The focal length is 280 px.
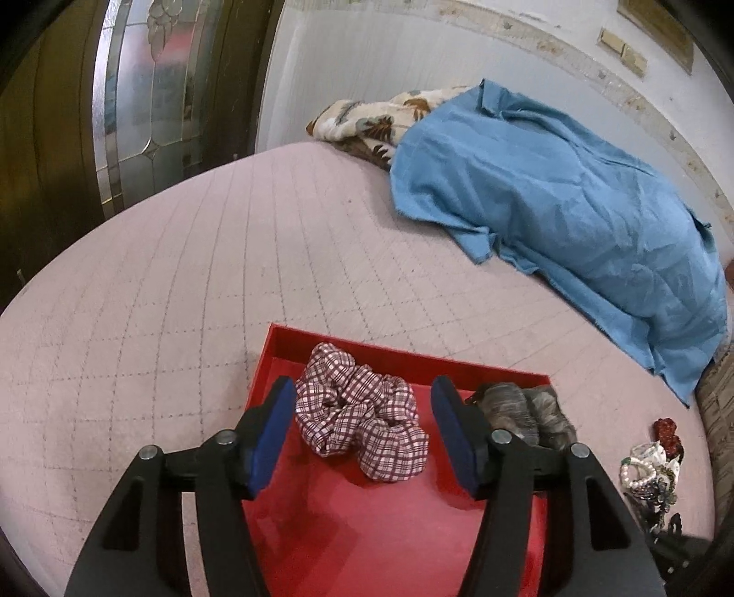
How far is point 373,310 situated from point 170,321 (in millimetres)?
182

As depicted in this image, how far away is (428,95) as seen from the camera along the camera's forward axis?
21.34 inches

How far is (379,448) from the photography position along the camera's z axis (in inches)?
5.38

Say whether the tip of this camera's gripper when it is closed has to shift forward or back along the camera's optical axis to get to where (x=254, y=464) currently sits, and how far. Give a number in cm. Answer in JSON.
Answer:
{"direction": "back", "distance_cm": 6.2}

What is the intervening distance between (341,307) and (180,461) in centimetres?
20.2

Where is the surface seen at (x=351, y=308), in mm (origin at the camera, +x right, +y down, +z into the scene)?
(-12, 0, 258)

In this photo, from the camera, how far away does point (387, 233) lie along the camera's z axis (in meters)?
0.378

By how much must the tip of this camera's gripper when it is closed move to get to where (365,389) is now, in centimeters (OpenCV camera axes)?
(0.1, 1.4, 3.5)

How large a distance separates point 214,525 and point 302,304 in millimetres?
212

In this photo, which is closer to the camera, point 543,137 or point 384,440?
point 384,440

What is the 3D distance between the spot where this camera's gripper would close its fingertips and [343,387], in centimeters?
4.0

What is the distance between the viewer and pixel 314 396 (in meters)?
0.156

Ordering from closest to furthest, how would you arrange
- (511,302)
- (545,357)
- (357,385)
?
(357,385)
(545,357)
(511,302)

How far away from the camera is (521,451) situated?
64mm

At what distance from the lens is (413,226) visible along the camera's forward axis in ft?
1.355

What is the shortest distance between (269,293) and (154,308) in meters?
0.109

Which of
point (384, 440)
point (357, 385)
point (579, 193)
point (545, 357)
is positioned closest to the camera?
point (384, 440)

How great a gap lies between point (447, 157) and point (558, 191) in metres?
0.220

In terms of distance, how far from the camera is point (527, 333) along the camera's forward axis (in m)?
0.312

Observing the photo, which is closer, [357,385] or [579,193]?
[357,385]

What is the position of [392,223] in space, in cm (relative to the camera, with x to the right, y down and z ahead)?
(4.0, -12.4, 39.9)

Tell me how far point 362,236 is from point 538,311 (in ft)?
0.908

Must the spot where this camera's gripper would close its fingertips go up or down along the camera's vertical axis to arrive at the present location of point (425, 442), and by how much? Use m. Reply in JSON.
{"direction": "down", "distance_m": 0.041}

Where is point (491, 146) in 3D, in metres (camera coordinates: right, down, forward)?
(0.253, -0.323, 0.454)

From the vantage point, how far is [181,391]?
15.6cm

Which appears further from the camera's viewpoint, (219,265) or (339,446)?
(219,265)

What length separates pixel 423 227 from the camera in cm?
41.9
